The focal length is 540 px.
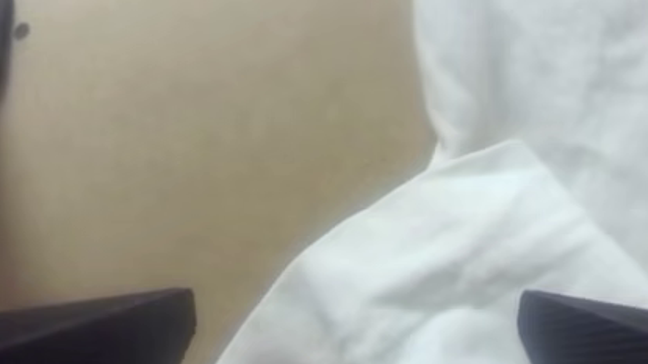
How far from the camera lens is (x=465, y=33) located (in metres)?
0.15

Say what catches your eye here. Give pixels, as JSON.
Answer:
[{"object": "white sleeve", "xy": [362, 355]}]

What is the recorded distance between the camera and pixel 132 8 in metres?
0.17

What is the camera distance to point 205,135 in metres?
0.16

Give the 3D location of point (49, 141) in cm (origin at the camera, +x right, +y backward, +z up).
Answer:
(-9.3, -16.4, 1.3)

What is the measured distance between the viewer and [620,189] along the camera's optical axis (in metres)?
0.14

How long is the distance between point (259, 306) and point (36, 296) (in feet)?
0.28

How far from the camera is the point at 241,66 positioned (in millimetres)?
157

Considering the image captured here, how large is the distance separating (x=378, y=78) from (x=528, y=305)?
7.9 cm

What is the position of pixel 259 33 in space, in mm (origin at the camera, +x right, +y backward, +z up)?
(-20, -158, 45)

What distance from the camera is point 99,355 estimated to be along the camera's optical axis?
74 millimetres

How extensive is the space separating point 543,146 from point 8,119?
177 mm

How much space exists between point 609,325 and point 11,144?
184 mm

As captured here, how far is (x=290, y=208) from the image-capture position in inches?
5.96

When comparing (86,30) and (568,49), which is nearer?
(568,49)

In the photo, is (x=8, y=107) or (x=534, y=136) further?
(x=8, y=107)

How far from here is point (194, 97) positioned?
0.16 meters

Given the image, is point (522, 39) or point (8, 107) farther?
point (8, 107)
